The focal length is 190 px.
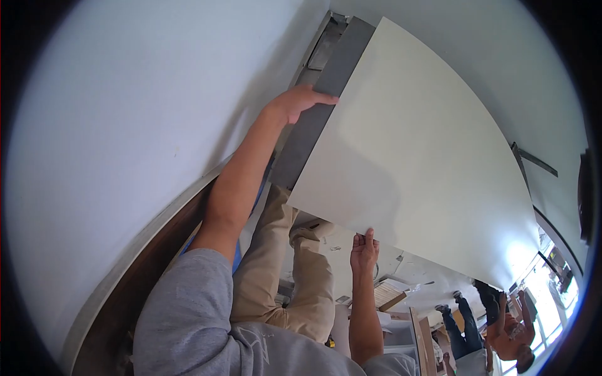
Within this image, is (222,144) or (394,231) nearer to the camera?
(222,144)

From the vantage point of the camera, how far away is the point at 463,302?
3.956ft

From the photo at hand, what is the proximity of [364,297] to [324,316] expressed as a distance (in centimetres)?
15.9

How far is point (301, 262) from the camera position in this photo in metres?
0.746

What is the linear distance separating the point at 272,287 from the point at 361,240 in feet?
0.904

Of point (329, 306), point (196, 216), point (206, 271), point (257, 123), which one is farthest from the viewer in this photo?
point (329, 306)

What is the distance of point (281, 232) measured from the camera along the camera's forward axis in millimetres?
574

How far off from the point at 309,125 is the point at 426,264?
4.705ft

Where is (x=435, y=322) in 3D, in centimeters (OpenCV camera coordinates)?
(168.3, 156.1, 155.3)

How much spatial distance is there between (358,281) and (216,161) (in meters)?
0.433

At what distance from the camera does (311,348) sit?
0.780 ft

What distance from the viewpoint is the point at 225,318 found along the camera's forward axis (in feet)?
0.540

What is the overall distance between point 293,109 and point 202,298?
1.061 ft

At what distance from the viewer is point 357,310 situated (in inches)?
15.67

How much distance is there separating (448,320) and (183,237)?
2.261 meters

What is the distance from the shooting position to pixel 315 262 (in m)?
0.734

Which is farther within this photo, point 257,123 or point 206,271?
point 257,123

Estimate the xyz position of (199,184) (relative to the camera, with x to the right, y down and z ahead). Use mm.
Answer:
(-160, -21, 278)

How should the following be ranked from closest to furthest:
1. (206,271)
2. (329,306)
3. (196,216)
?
(206,271) → (196,216) → (329,306)

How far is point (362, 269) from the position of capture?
45.4 centimetres

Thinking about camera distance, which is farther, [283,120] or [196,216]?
[283,120]

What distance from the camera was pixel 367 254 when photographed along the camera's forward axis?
457 millimetres

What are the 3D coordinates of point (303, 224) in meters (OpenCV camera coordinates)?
(0.018, 0.143, 1.011)
